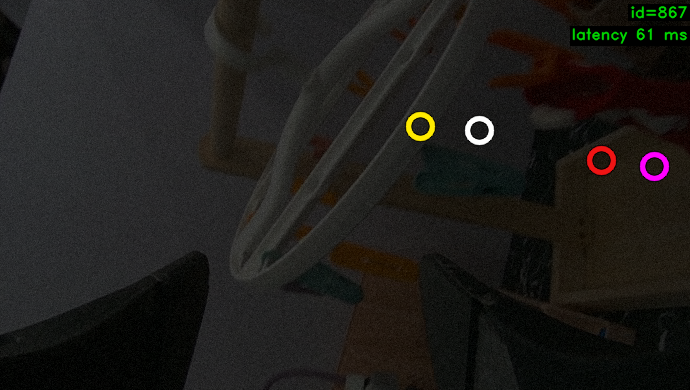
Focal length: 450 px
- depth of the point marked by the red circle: 0.69 metres
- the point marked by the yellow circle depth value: 0.24 metres
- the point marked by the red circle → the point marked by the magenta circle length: 0.08 metres
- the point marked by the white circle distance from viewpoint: 0.91 metres
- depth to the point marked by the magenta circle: 0.61 metres
